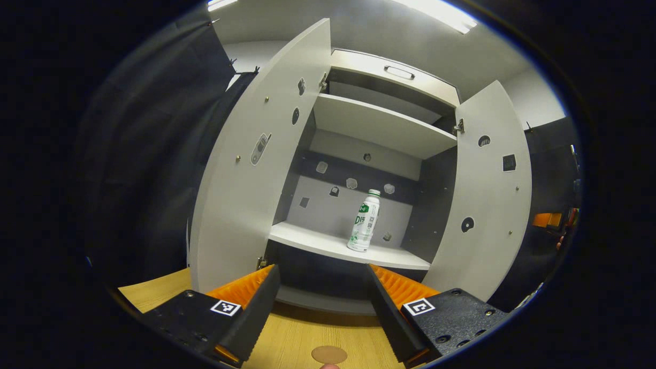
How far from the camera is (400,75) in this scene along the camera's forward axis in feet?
1.433

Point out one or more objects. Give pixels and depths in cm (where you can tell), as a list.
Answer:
- small round tan disc [329,354]
- wooden tabletop [303,338]
- cabinet [383,129]: 54.6 cm

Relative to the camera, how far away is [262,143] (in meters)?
0.226

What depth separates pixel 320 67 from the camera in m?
0.348

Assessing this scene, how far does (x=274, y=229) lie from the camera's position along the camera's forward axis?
1.414 ft

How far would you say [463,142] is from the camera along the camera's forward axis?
1.275 ft

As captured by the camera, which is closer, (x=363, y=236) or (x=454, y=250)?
(x=454, y=250)

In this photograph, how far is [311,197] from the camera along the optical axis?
665mm

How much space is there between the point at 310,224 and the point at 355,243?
9.78 inches

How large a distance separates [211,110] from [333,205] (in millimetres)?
950

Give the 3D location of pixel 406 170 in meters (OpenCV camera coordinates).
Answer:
(0.340, -0.069, 0.686)

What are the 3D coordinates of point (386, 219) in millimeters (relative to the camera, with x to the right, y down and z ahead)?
(241, 164, 661)

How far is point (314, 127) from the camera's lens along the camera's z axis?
65.9 centimetres

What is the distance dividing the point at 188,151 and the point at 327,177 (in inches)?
29.56

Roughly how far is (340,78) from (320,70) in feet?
0.627

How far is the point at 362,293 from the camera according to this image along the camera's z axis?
489 millimetres

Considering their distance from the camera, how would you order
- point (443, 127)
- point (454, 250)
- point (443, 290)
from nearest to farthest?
point (443, 290)
point (454, 250)
point (443, 127)
